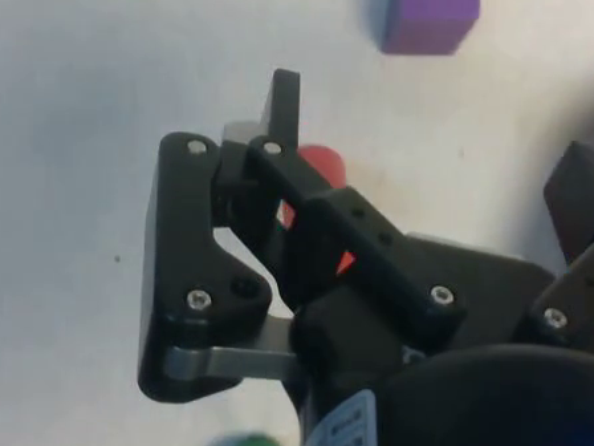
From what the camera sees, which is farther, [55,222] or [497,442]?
[55,222]

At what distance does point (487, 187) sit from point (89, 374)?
0.23 metres

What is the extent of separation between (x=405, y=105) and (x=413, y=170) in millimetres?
34

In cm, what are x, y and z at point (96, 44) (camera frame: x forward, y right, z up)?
(32.2, -7.9, 7.0)

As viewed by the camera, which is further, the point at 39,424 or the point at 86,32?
the point at 39,424

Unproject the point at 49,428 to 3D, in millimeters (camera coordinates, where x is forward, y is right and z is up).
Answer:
(460, -140, -117)

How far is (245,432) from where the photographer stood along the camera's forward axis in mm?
472

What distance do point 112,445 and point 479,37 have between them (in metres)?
0.31

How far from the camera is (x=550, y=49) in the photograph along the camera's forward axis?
1.087 ft

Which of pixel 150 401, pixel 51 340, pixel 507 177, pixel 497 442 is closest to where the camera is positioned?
pixel 497 442

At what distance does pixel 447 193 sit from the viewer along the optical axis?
1.223ft

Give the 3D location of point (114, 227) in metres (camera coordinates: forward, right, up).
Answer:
(0.376, -0.084, -0.002)

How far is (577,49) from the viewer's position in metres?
0.33

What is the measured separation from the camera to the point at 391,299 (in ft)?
0.47

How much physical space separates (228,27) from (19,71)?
86 millimetres

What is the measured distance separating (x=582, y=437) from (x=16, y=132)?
29.2 centimetres

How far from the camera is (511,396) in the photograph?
0.11 meters

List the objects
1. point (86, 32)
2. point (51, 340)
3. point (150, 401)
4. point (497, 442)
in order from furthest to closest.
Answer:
1. point (150, 401)
2. point (51, 340)
3. point (86, 32)
4. point (497, 442)

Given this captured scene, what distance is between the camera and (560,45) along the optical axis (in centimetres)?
33.0

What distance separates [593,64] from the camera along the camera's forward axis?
33.6 centimetres

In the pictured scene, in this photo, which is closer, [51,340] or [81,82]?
[81,82]

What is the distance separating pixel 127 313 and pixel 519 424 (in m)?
0.32

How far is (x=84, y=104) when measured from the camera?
33.7 cm
